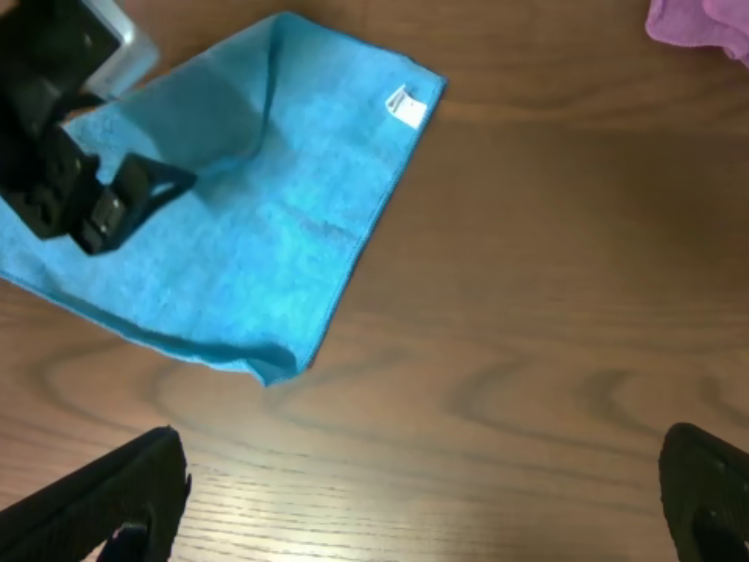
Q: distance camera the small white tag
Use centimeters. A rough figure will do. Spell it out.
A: thirty-nine centimetres
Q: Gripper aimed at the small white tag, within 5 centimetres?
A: yep
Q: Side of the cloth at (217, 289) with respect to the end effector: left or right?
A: left
